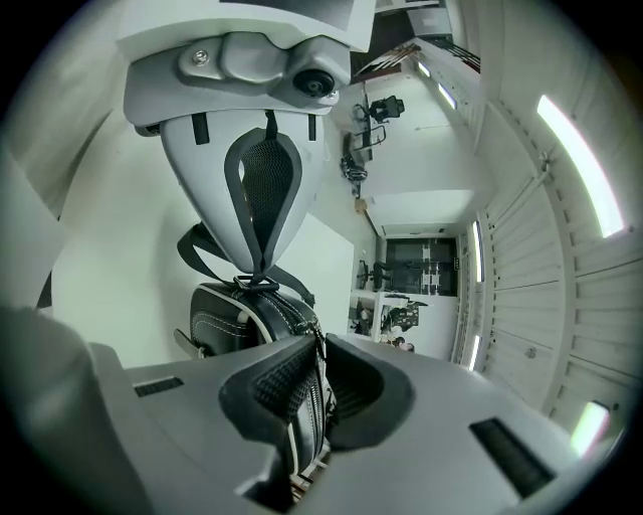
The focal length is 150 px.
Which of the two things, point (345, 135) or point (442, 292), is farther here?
point (442, 292)

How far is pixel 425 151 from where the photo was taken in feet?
7.86

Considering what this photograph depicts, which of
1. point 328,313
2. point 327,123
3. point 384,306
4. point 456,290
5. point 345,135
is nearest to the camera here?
point 328,313

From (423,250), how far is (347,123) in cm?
400.6

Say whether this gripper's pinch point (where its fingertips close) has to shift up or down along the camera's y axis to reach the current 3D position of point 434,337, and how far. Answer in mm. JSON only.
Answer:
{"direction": "down", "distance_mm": 2124}

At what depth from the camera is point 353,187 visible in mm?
2890

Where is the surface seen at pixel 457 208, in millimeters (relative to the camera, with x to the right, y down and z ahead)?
(2973, -1133, 2527)

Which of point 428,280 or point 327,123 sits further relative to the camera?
point 428,280

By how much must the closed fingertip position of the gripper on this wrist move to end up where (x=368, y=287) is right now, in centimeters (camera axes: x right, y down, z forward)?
(116.1, 59.4, 346.5)

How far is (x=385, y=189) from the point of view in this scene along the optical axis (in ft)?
9.07

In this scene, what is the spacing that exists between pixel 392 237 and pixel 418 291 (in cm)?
188.7

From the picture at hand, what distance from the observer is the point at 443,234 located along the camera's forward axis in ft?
12.38

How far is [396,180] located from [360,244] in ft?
5.10

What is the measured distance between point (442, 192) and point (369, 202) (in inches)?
59.68

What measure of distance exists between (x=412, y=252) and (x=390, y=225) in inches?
47.74

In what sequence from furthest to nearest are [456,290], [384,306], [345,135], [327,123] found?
[456,290] → [345,135] → [327,123] → [384,306]

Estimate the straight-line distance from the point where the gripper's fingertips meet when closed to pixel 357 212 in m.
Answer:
3.27

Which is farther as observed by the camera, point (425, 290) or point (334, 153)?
point (425, 290)

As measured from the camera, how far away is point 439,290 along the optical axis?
12.211 ft

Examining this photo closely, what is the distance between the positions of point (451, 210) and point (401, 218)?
1218mm

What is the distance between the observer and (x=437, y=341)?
3.35 meters

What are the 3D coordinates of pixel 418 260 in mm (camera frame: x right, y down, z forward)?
(2997, -22, 4180)

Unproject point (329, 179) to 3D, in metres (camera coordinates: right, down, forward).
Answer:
(0.119, -1.196, 2.066)

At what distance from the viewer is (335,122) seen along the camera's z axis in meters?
2.21

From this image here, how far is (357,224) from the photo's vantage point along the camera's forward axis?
3.11 meters

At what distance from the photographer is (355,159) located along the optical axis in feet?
8.23
